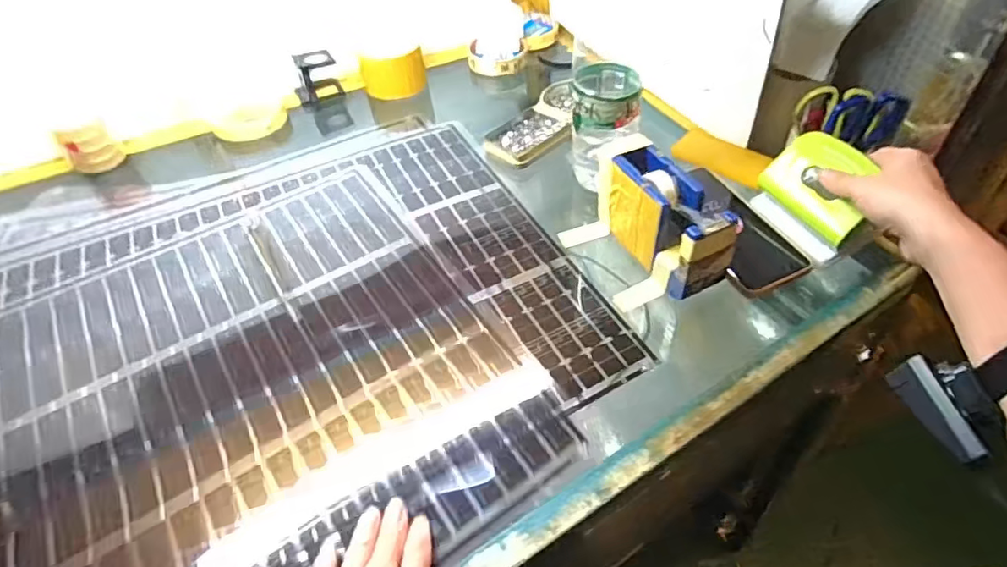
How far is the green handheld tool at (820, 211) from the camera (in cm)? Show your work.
Opposite edges: (776, 157), (870, 239)
Physical size across the view ~ 11.4 cm
Size in the image = sqrt((870 - 776)**2 + (239 - 157)**2) = 125 px
Focal length ~ 560 px
Distance = focal length * physical size / size in the image = 560 * 11.4 / 125 = 51.1 cm
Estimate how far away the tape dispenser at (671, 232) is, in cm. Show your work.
Opposite edges: (637, 134), (637, 307)
Physical size across the view ~ 15.1 cm
Size in the image = 307 - 134 = 173 px
Distance = focal length * physical size / size in the image = 560 * 15.1 / 173 = 48.9 cm
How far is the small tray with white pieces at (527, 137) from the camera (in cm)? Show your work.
Opposite edges: (502, 161), (566, 119)
Physical size across the view ~ 8.7 cm
Size in the image = sqrt((566 - 502)**2 + (161 - 119)**2) = 77 px
Distance = focal length * physical size / size in the image = 560 * 8.7 / 77 = 63.3 cm
